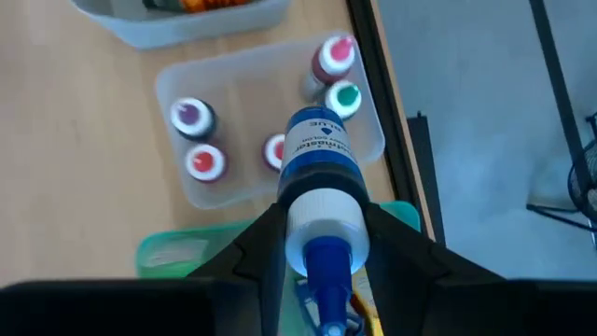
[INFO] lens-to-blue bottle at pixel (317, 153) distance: 0.12 m
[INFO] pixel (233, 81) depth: 0.33 m
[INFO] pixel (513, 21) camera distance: 1.33 m
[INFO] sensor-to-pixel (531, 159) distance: 1.32 m
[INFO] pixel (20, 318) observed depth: 0.03 m
